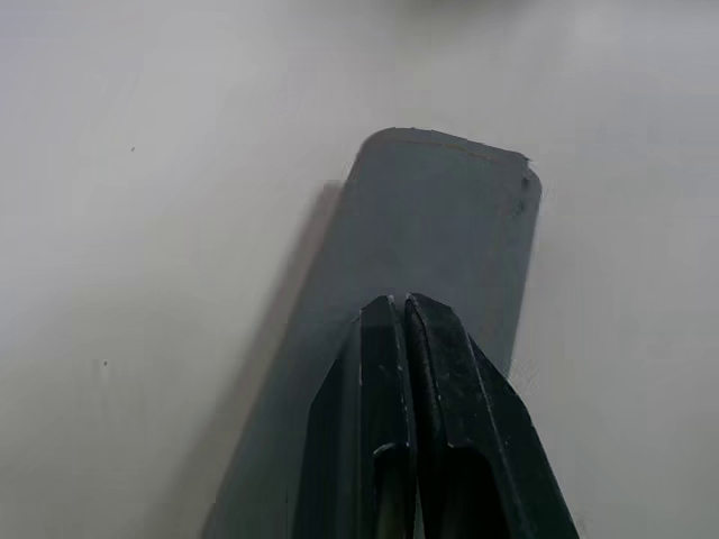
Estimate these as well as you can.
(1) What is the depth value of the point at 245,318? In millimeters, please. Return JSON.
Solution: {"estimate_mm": 136}
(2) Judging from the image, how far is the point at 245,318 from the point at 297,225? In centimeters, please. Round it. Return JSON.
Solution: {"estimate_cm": 4}
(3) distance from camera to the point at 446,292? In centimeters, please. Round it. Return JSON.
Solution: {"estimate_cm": 11}
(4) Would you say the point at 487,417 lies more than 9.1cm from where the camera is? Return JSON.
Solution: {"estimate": false}
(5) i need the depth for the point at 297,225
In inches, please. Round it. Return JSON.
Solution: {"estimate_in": 6}
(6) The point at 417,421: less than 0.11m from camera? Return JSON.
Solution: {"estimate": true}
